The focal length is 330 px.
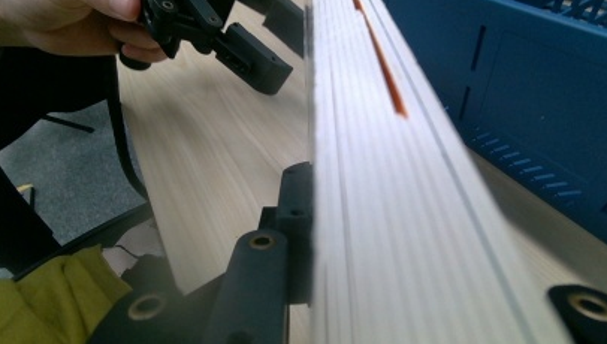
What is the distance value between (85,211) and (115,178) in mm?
168

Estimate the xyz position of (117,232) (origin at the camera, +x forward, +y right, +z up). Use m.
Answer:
(0.393, -0.225, -0.073)

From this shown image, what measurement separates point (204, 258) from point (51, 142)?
184.7 cm

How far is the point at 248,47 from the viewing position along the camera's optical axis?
17.1cm

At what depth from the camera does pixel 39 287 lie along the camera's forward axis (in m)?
0.255

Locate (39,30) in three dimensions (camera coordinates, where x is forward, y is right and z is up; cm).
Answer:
(21.5, -17.5, 9.4)

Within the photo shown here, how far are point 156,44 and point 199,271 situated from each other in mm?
153

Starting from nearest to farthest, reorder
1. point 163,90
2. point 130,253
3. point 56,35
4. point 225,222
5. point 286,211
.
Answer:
point 286,211 → point 225,222 → point 56,35 → point 130,253 → point 163,90

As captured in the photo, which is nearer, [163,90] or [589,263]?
[589,263]

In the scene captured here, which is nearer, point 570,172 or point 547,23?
point 547,23

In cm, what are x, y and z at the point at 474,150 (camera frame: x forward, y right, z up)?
(20.0, 10.6, 1.3)

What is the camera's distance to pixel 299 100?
263 millimetres

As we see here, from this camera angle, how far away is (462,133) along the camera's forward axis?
0.201m

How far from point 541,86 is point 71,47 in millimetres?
291

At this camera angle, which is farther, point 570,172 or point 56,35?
point 56,35

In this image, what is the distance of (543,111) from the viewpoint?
0.148 meters

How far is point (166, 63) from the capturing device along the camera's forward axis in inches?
13.62

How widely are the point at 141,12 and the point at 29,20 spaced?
93 mm

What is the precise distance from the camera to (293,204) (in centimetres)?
9.5

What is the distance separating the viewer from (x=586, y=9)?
7.90 inches

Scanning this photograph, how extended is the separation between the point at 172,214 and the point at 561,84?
21.5 cm

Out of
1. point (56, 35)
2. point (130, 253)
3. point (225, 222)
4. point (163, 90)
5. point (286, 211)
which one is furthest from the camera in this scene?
point (163, 90)

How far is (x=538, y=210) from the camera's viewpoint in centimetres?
16.9
